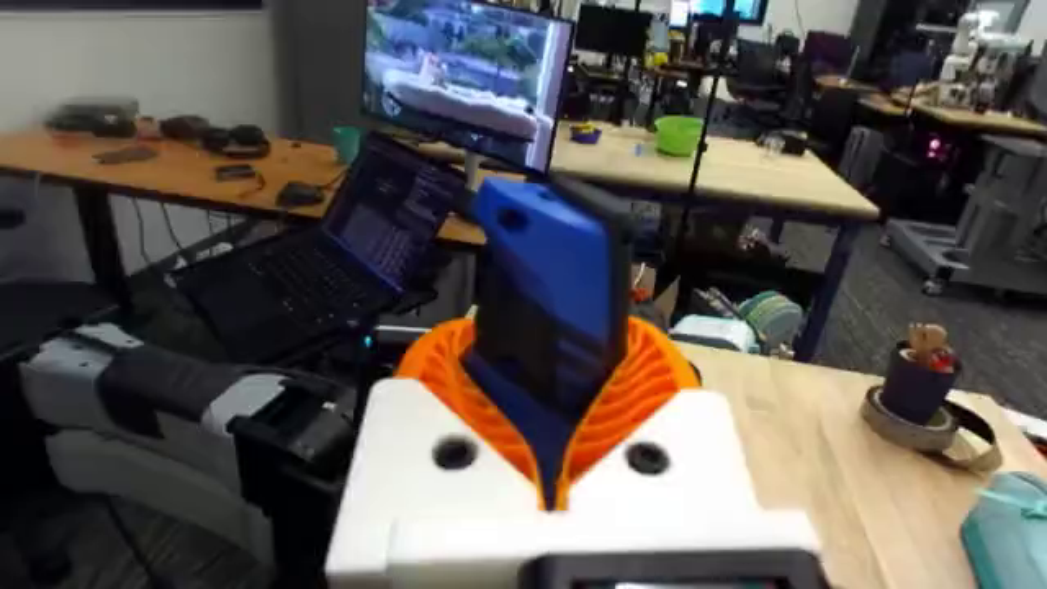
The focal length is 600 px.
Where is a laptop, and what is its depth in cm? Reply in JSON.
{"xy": [306, 283], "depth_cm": 94.3}
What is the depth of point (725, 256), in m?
2.55
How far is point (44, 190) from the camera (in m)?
2.11
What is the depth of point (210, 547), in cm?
153.6
